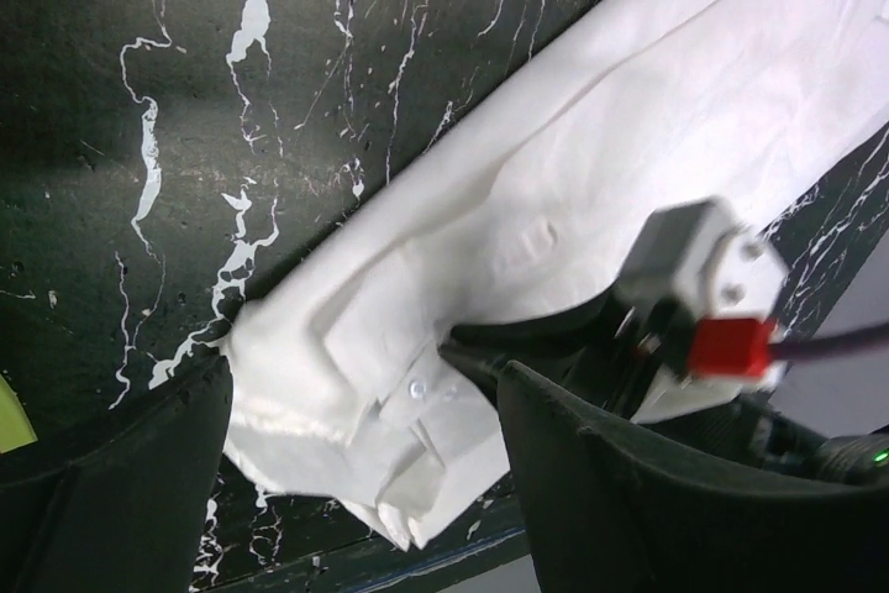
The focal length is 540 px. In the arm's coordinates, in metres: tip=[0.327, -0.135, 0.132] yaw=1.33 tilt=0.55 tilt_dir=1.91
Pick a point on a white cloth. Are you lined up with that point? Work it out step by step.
White cloth: at (690, 99)
Going straight down, the gripper lands at: (244, 213)
Gap right in the image ~ 0.265 m
Gap up in the image ~ 0.026 m
Image right, in the arm's axes = (cos(yaw), sin(yaw)) = (cos(1.33), sin(1.33)) = (0.238, 0.971)
Image up, in the arm's axes = (-sin(yaw), cos(yaw)) = (-0.971, 0.238)
Move = gap right * image right + gap up * image up = 0.265 * (0.238, 0.971) + 0.026 * (-0.971, 0.238) = (0.038, 0.264) m
Goal = tip + move = (0.327, -0.135) + (0.038, 0.264) = (0.365, 0.129) m
Length of the move = sqrt(0.038**2 + 0.264**2) = 0.267 m
Lined up (within 0.02 m)? 0.267 >= 0.02, so no
